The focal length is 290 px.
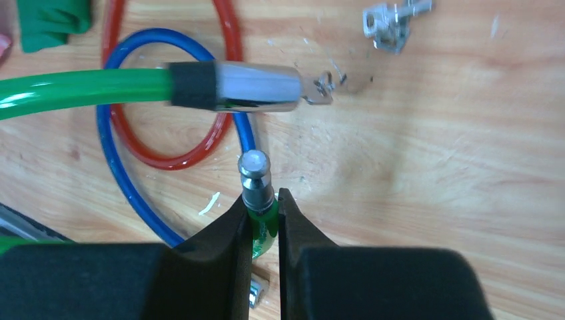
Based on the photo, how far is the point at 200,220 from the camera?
0.271 meters

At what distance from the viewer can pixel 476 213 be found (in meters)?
0.174

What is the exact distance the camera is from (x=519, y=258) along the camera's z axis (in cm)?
16.7

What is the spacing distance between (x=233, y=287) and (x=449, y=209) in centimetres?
16.1

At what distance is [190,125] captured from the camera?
10.38 inches

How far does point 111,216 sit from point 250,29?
263 millimetres

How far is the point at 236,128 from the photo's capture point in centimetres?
22.3

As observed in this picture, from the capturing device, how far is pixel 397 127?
0.188 meters

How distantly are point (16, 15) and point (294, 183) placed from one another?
0.430 meters

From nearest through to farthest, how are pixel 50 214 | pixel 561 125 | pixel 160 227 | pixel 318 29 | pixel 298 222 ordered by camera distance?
pixel 298 222 → pixel 561 125 → pixel 318 29 → pixel 160 227 → pixel 50 214

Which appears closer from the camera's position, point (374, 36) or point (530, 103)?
point (530, 103)

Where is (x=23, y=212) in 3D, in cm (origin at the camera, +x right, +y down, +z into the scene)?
(-38.0, 8.0, 42.1)

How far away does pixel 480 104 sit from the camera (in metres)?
0.167

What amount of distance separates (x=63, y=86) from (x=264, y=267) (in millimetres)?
199

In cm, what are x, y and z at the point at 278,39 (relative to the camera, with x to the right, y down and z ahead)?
(-0.1, -9.1, 21.7)

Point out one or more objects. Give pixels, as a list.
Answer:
- key (322,87)

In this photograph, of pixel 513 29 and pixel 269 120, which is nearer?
pixel 513 29

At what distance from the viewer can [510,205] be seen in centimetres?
16.6
